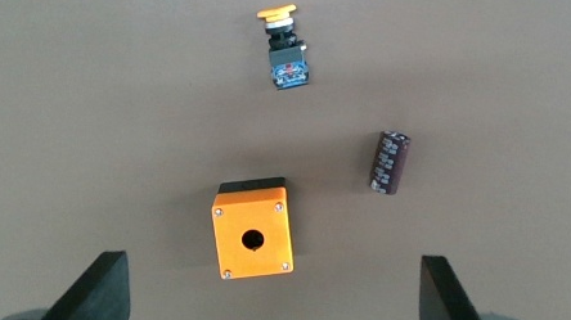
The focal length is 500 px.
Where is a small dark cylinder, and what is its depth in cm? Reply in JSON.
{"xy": [389, 162], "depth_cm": 51.6}
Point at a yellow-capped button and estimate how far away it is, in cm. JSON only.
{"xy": [283, 46], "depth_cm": 48.9}
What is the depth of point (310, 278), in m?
0.56
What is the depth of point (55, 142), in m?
0.52
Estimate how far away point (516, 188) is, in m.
0.56
